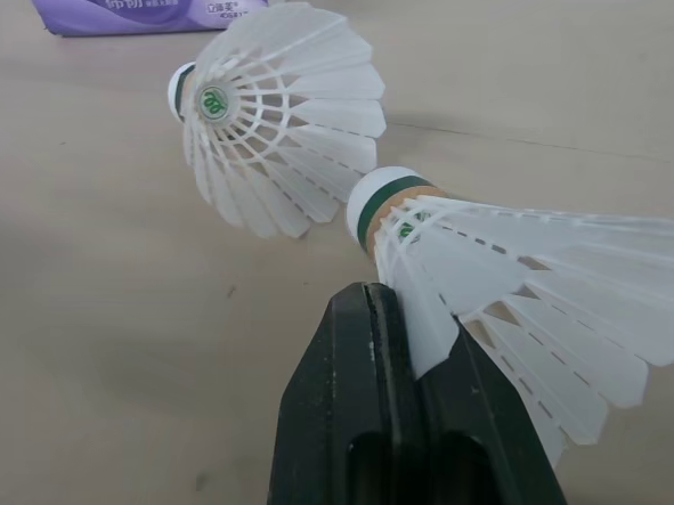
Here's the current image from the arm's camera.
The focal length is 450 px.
The point at <611, 315> appears at a camera distance of 3.6in.
Looking at the point at <433, 343> and the point at <549, 218>, the one further back is the point at <549, 218>.
The camera is separated from the point at <644, 149> by 5.7in.
distance from the point at <652, 181> to the point at <512, 198> is roughly 1.7in
The straight-line distance between the point at <611, 315> and the point at <433, 343> is 1.8in.
